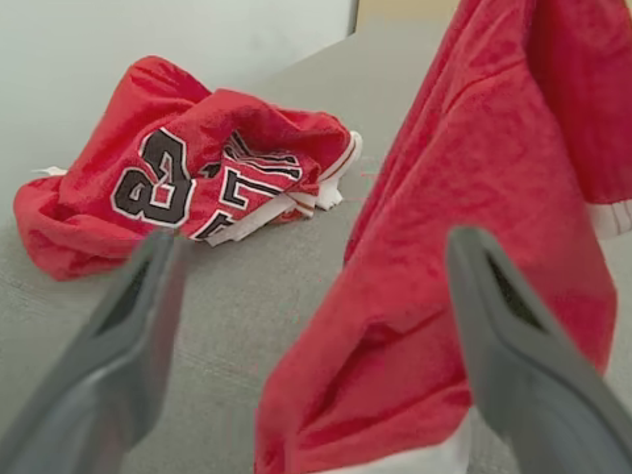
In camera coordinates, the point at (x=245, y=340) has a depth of 420 mm.
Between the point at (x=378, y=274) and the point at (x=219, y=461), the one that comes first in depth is the point at (x=378, y=274).
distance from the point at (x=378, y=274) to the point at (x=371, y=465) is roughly 68 mm
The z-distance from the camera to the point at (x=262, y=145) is 470 mm.
